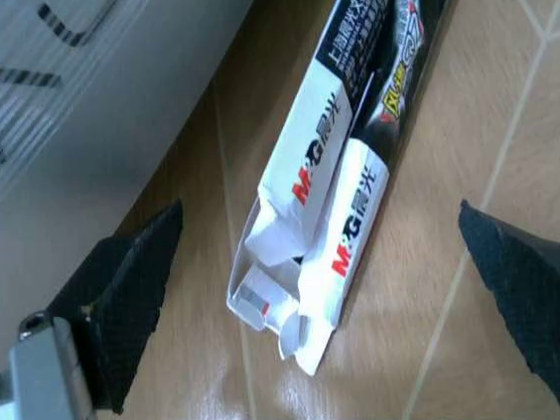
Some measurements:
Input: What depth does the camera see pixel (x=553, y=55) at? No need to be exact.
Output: 13 cm
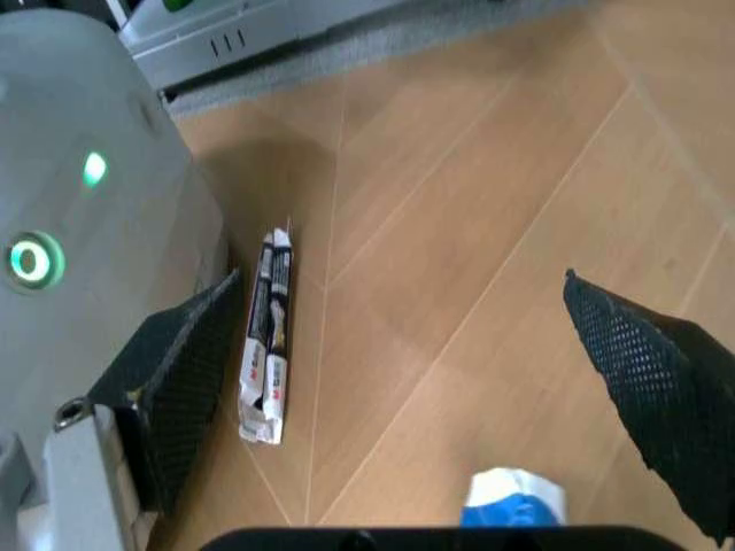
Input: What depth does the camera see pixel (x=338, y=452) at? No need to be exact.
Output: 33 cm
